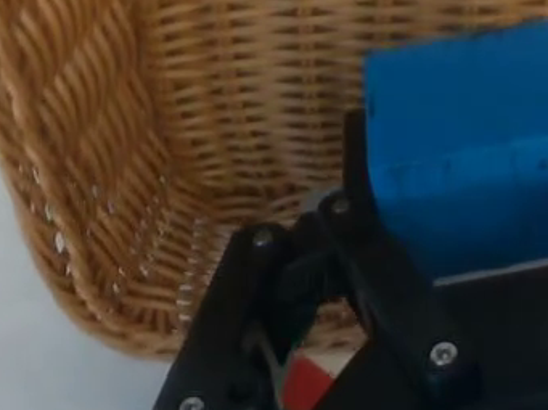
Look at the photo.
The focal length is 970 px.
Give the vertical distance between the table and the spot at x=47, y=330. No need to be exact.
approx. 0 in
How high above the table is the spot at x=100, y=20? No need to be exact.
approx. 1 in
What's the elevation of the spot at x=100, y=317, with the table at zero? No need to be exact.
approx. 3 in
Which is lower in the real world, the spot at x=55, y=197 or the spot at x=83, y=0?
the spot at x=83, y=0
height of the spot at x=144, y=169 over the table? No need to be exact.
approx. 1 in
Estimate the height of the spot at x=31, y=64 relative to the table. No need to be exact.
approx. 2 in
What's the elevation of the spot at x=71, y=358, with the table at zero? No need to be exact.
approx. 0 in
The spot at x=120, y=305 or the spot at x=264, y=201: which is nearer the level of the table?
the spot at x=264, y=201
